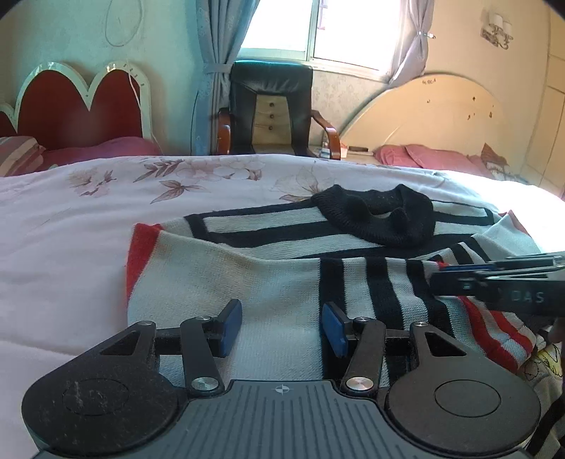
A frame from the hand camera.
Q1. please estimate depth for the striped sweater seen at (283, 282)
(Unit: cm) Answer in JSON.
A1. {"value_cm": 17.0}

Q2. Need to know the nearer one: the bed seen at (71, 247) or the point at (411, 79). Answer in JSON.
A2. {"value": "bed seen at (71, 247)"}

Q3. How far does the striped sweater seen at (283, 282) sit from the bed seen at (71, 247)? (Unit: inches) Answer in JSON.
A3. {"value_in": 7.5}

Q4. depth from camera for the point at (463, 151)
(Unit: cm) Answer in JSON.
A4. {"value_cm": 165.5}

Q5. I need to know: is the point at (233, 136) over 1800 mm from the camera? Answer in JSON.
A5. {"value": false}

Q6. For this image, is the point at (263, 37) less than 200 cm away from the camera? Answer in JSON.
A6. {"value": true}

